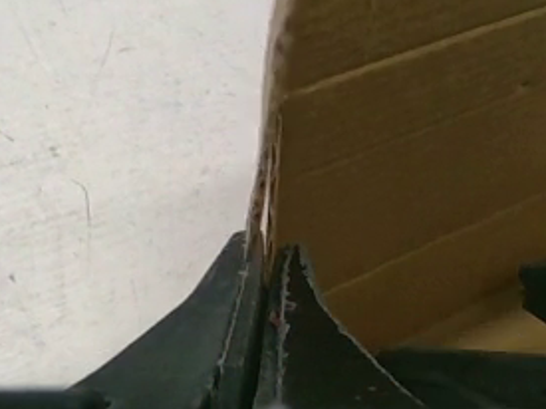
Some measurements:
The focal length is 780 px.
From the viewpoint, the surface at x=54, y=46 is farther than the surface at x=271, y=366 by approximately 9.2 inches.
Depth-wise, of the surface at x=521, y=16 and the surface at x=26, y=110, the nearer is the surface at x=521, y=16.
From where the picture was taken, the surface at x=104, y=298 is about 10.3 inches away.
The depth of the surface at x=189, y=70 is 12.8 inches.
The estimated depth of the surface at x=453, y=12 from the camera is 5.8 inches.
